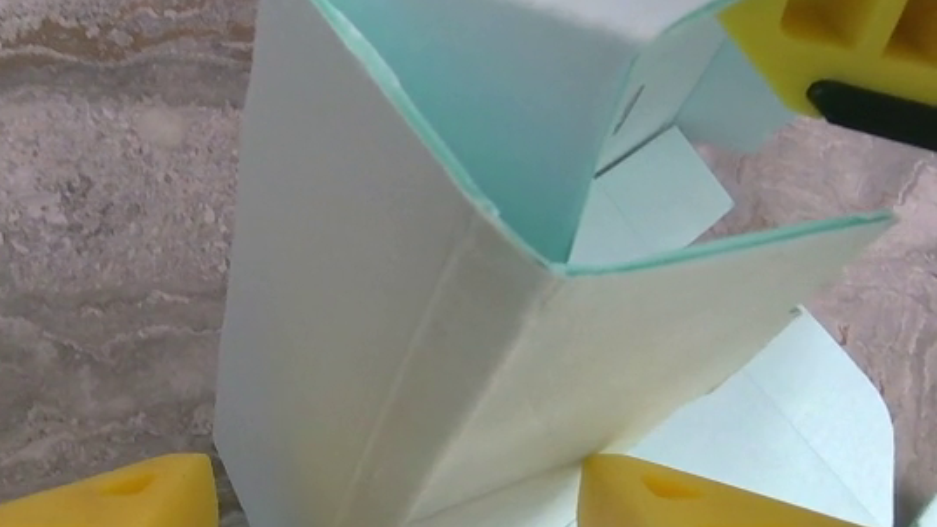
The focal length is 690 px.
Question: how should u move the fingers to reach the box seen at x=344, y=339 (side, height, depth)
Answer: 6 millimeters to the left, then 29 millimeters up, then 6 millimeters back

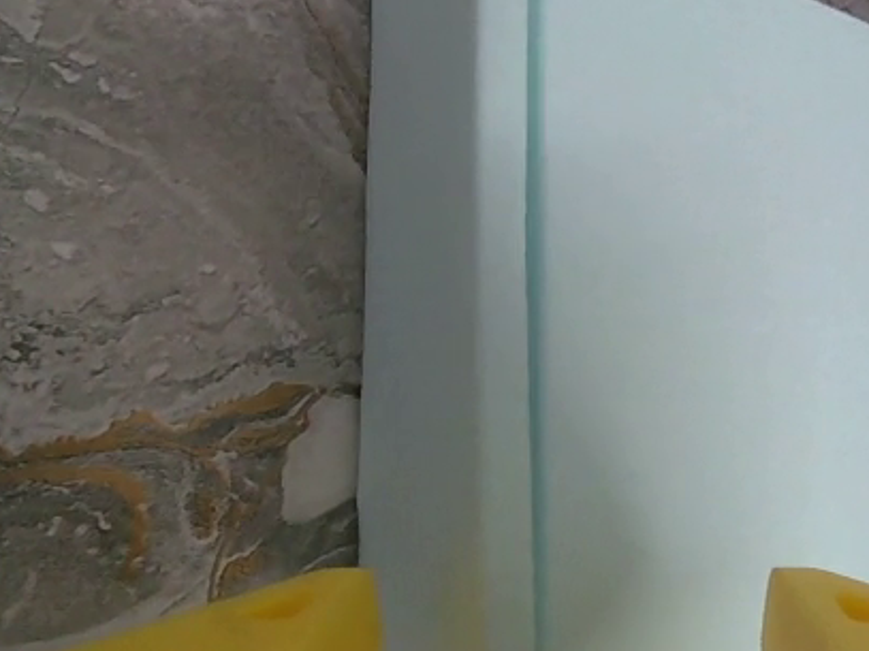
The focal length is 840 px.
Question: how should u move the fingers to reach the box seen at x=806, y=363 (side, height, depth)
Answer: 36 millimeters to the right, then 8 millimeters up, then 43 millimeters forward

